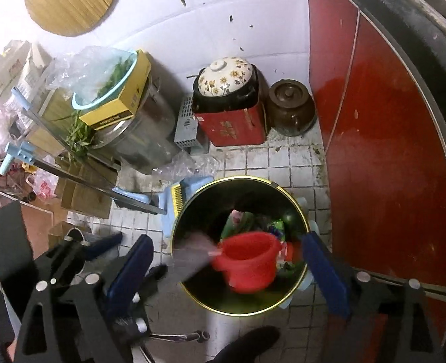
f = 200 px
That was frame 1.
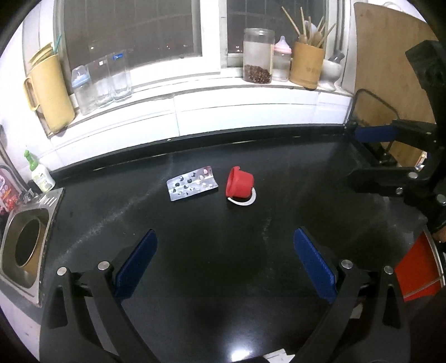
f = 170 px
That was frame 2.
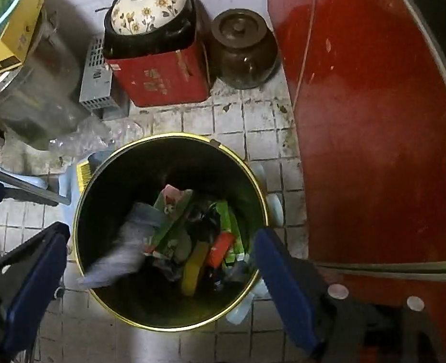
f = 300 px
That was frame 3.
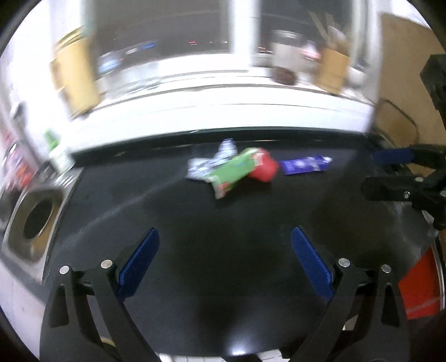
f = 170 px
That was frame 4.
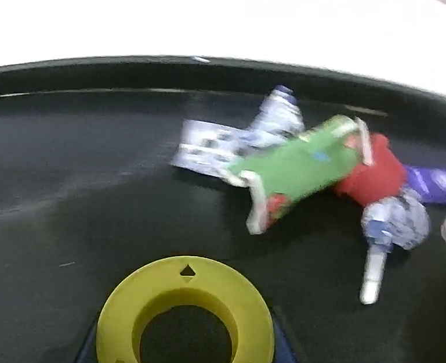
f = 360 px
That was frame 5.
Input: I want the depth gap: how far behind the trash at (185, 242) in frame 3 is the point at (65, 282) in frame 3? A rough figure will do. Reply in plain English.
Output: Depth difference is 29 centimetres.
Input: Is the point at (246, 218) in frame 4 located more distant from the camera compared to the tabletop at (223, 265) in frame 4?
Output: yes
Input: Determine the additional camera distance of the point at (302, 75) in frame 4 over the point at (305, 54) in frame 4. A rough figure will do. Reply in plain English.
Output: That's about 5 centimetres.
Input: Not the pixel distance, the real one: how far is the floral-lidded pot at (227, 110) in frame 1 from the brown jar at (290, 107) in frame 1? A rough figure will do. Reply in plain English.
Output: They're about 24 centimetres apart.
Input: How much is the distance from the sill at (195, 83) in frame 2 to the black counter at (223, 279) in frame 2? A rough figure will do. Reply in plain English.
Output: Best guess: 47 centimetres.
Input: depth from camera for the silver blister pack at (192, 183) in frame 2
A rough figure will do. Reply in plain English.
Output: About 39 centimetres.
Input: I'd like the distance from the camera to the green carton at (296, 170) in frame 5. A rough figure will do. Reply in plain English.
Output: It's 26 centimetres away.
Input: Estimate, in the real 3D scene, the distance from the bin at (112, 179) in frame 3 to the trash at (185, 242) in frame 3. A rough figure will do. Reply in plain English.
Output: About 19 centimetres.
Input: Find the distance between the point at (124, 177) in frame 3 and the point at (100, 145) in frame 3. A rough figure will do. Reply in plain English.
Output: Roughly 51 centimetres.
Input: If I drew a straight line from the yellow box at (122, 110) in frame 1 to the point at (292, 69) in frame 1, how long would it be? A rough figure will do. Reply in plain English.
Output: Somewhere around 72 centimetres.
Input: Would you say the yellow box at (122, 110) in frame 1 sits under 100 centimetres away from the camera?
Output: yes
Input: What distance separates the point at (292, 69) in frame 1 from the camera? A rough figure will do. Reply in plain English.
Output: I'd say 76 centimetres.
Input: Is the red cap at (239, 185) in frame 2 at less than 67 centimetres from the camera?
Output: yes
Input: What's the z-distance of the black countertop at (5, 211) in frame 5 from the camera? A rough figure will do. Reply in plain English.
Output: Looks like 28 centimetres.
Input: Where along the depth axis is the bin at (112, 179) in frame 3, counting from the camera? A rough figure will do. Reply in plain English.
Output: Depth: 38 centimetres.
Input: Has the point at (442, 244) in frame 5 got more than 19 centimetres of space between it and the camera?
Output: yes
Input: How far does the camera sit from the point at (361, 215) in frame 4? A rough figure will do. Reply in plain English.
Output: It's roughly 30 centimetres from the lens.
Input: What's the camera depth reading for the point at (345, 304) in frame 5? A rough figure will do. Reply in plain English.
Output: Its depth is about 24 centimetres.
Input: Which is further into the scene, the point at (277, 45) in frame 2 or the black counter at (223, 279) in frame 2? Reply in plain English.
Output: The point at (277, 45) in frame 2 is the farther one.
